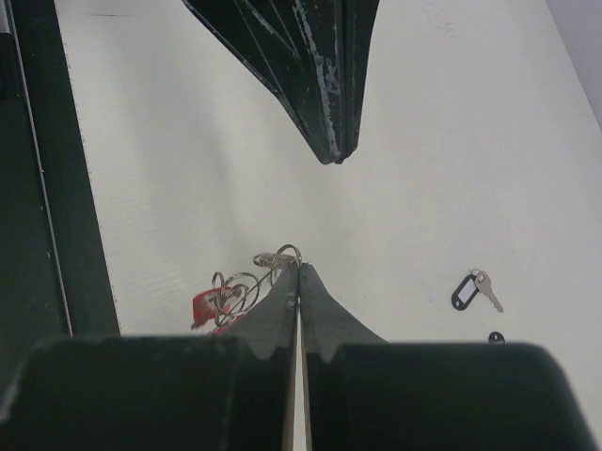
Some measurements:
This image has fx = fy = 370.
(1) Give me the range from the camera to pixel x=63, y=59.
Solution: 33.6 cm
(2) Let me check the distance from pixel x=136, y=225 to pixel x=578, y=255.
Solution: 53.6 cm
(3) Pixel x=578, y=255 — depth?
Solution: 48.0 cm
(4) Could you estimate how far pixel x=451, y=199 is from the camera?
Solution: 43.6 cm
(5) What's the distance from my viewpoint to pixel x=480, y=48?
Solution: 51.3 cm
